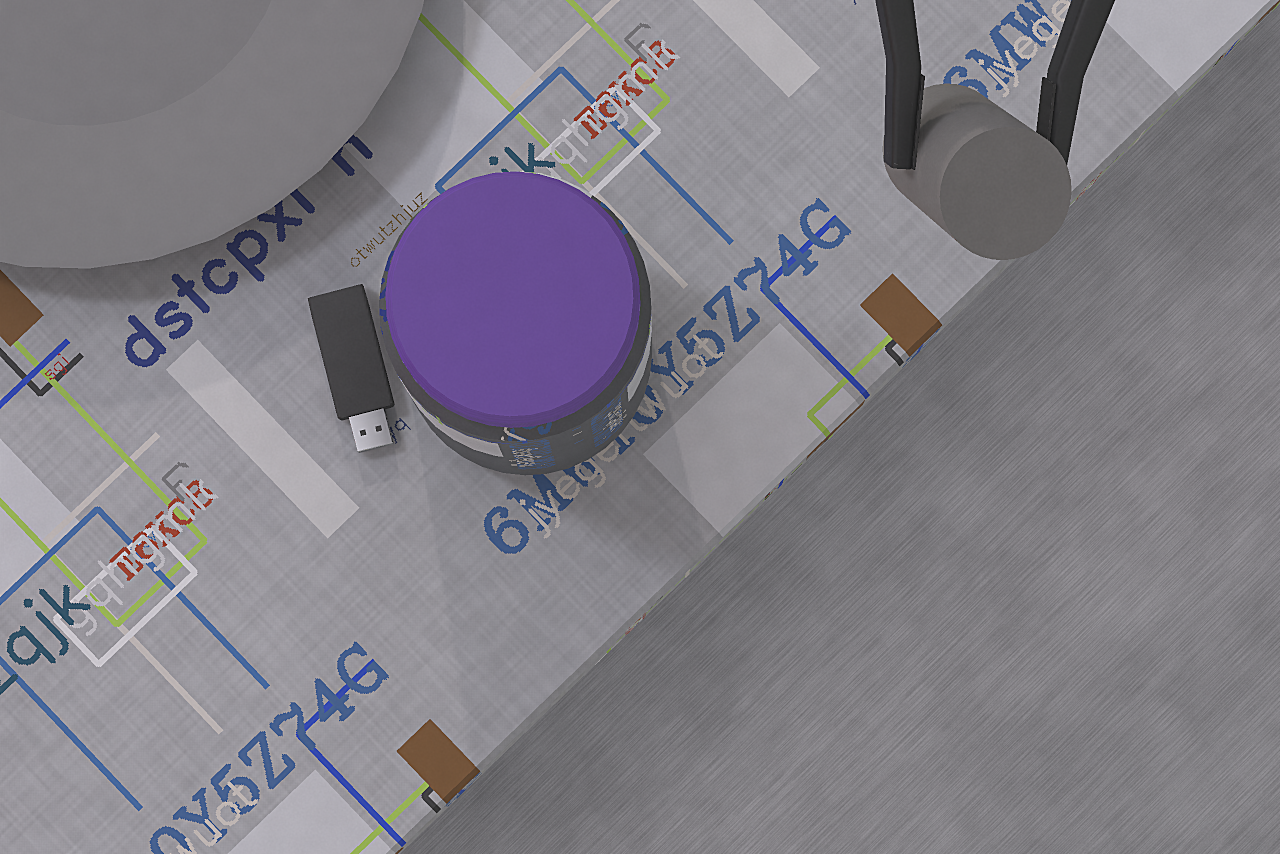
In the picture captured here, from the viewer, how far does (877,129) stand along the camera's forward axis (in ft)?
4.029

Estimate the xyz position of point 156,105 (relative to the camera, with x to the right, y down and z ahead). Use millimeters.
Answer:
(-160, -106, 1226)

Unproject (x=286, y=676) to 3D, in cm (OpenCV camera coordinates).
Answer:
(-11.5, 8.1, 121.0)

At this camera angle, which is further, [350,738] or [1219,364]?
[1219,364]

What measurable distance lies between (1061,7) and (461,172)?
20.6 cm

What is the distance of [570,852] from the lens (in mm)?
2141

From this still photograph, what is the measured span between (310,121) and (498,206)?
5.60 inches

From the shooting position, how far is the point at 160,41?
1228mm

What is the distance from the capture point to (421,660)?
1210 millimetres

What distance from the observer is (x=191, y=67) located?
122.7cm

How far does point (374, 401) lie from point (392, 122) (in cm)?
9.4

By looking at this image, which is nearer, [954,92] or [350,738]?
[954,92]

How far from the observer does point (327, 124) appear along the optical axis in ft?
3.963

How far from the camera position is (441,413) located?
3.614ft

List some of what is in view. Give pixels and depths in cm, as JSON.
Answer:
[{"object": "plug", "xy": [354, 364], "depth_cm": 121.3}, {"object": "jar", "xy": [519, 321], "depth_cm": 108.6}]

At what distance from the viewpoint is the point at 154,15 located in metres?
1.229

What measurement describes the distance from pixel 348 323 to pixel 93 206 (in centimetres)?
9.1

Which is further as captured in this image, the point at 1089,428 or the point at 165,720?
the point at 1089,428
